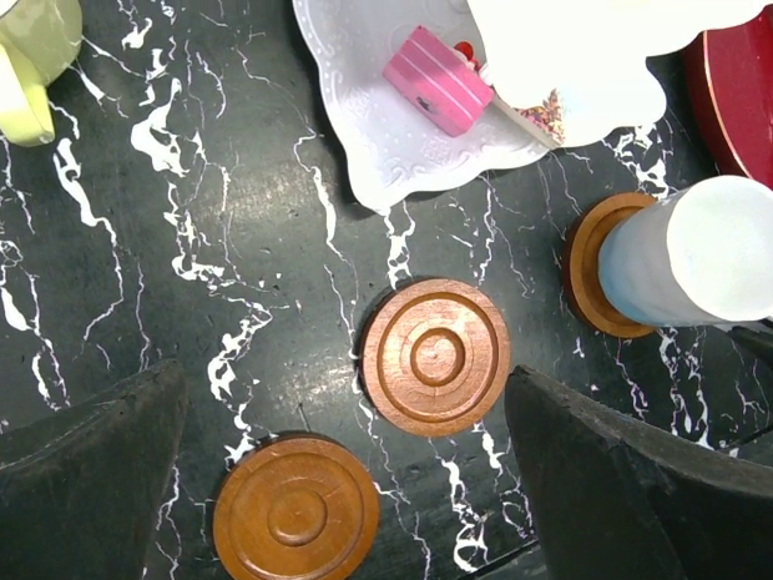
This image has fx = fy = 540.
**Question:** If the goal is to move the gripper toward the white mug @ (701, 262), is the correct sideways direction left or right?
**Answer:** right

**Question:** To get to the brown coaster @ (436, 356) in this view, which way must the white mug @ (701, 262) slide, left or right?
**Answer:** left

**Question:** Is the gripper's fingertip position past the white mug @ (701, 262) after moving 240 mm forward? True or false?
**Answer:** true

